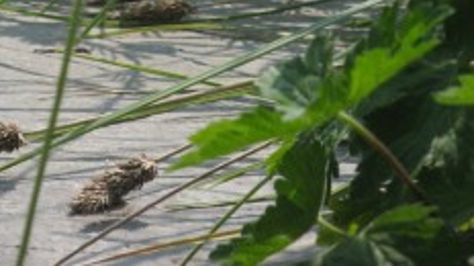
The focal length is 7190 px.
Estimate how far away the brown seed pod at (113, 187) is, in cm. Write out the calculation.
Edge pixels: (68, 213), (157, 164)
Physical size ≈ 3.6 cm
Apparent size = √((157 - 68)² + (213 - 164)²) = 102 px
Distance from the camera = focal length · physical size / apparent size = 7190 · 3.6 / 102 = 253.8 cm
